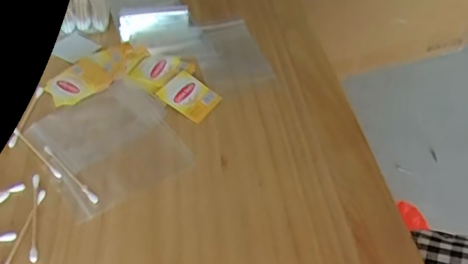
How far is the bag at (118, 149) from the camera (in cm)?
40.2
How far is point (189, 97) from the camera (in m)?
0.435
